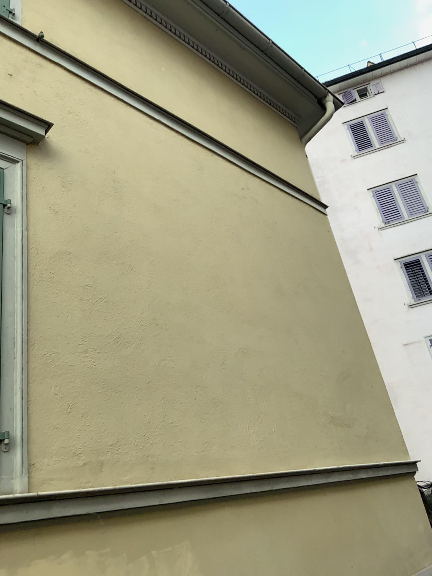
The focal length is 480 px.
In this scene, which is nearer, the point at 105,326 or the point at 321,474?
the point at 105,326

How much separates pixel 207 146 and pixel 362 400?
107 inches

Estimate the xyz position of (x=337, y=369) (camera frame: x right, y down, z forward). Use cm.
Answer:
(107, 74, 428)

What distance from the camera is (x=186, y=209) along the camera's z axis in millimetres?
3729

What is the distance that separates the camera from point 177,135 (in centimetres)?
413

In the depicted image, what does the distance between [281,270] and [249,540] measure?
2310 millimetres

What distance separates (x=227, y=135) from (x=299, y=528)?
3596 mm

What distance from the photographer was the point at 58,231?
2.73 m

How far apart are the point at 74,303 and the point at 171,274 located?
83cm

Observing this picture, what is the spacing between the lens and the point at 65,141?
3.09 metres

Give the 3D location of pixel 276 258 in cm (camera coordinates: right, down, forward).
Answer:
(55, -25, 439)

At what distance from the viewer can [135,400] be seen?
8.51 ft

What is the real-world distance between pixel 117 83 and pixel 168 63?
1060 millimetres

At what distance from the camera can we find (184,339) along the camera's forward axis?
3080mm

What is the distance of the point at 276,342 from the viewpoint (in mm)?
3801

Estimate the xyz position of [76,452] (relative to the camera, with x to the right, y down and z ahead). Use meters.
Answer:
(-0.65, 0.77, 2.23)

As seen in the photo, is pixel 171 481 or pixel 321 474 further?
pixel 321 474

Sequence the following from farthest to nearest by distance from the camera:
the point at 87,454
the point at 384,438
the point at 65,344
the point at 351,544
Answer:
1. the point at 384,438
2. the point at 351,544
3. the point at 65,344
4. the point at 87,454

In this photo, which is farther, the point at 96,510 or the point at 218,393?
the point at 218,393

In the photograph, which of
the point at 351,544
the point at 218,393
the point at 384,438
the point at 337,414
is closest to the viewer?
the point at 218,393

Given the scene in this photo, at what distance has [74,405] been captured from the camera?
2330 mm

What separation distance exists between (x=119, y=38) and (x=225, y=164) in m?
1.40

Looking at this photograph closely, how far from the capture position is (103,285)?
2789 millimetres
